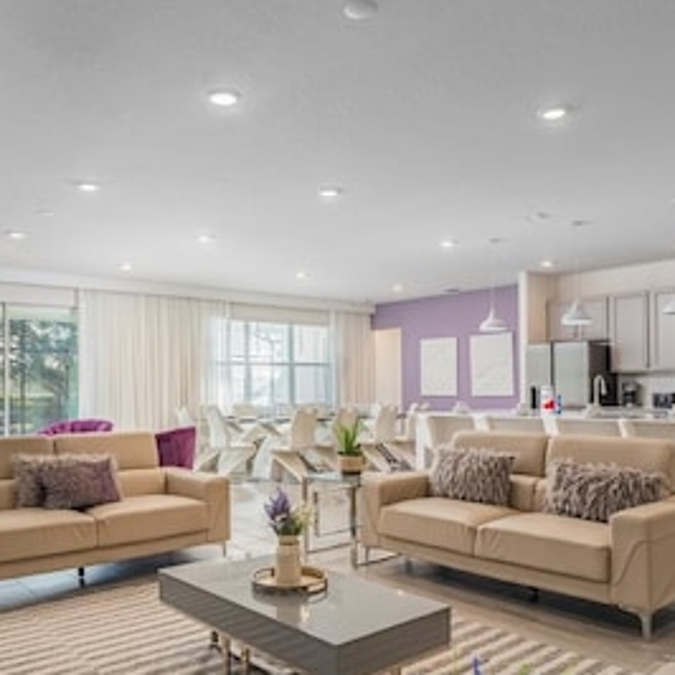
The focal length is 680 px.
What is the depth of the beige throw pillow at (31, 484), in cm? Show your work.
Opposite edges: (31, 455), (29, 508)
Real size ≈ 32.7 cm
Size in pixels = √((31 - 29)² + (508 - 455)²) = 53 px
Depth = focal length · real size / size in pixels = 680 · 32.7 / 53 = 419.5 cm
